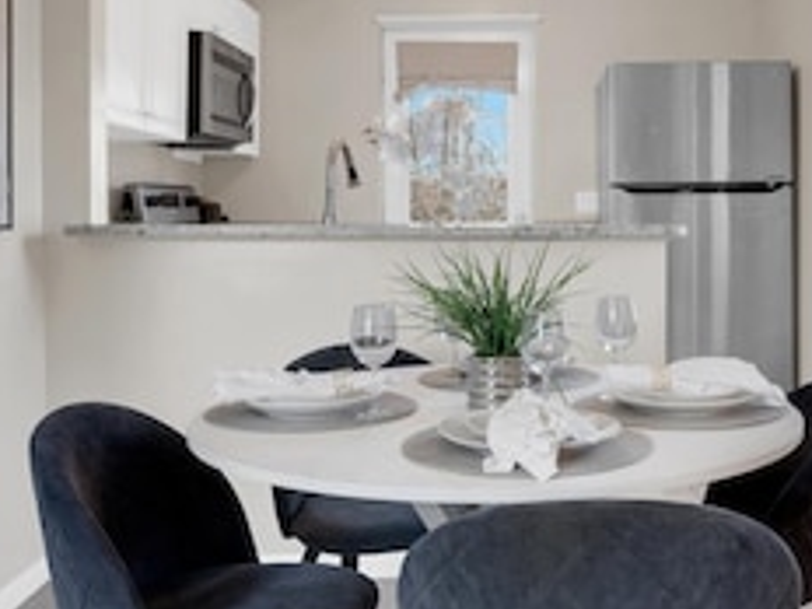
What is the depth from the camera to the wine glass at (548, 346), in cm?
173.9
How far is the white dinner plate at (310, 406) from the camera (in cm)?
168.6
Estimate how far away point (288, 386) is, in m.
1.770
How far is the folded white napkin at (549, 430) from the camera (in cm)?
136.7
